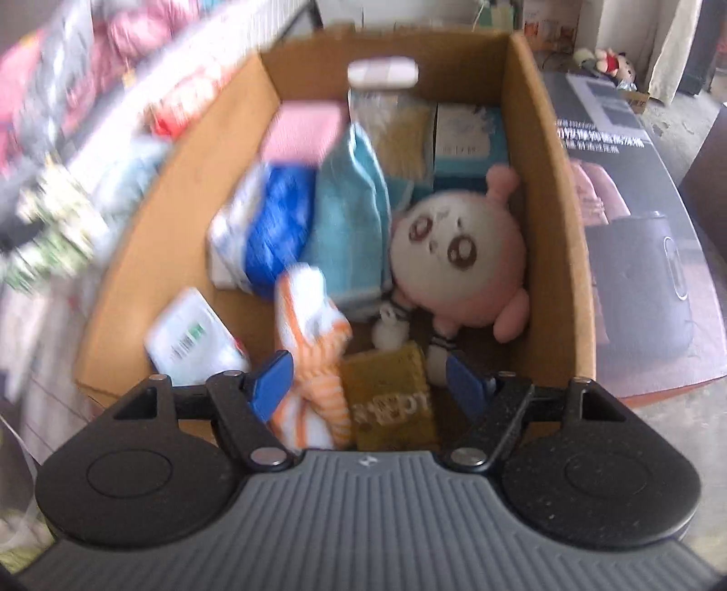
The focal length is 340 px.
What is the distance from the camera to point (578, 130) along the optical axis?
0.405 meters

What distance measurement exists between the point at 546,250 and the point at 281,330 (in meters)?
0.182

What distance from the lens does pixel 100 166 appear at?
1.524ft

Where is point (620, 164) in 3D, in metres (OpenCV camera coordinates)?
(0.359, -0.164, 0.368)

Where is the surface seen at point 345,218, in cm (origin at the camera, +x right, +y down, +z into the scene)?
(-2.0, -5.0, 27.6)

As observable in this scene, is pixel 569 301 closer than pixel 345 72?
Yes

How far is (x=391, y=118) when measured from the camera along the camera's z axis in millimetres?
337

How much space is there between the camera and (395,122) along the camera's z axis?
1.101 ft

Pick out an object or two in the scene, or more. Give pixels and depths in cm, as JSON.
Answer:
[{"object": "orange-and-white striped cloth", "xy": [309, 318], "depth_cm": 23.4}, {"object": "plush doll", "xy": [459, 254], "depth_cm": 20.7}, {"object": "box", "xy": [550, 227], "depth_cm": 17.3}, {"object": "yellow packet", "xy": [390, 400], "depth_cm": 21.2}, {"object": "light blue towel", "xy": [355, 227], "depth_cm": 27.0}]

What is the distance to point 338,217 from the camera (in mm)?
278

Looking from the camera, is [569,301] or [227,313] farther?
[227,313]

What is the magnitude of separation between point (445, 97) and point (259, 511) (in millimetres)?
398

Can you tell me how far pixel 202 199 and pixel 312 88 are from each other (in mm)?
196

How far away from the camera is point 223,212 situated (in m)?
0.305

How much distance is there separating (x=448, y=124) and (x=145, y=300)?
0.334 meters

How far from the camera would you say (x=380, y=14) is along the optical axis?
148.8 cm

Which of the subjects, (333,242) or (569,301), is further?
(333,242)

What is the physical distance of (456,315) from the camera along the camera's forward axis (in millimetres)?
219
